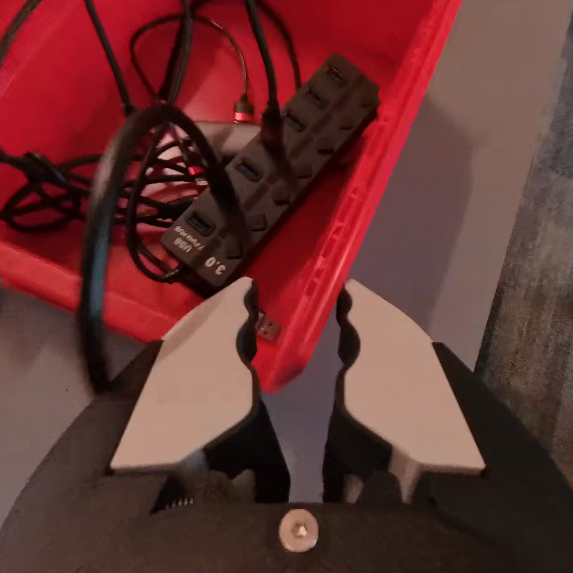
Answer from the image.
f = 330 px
### Between the point at (95, 110) and the point at (99, 178), how far is it? Give it in m. Tell me briefly.
It comes to 0.217m.

### Which is closer to the camera if you compare the point at (19, 23) and the point at (95, 110)? Tell me briefly.
The point at (19, 23) is closer to the camera.

### how far away is the point at (369, 170) from the camera in this shot
Give it in m. Tell me briefly.
Depth: 0.153m.

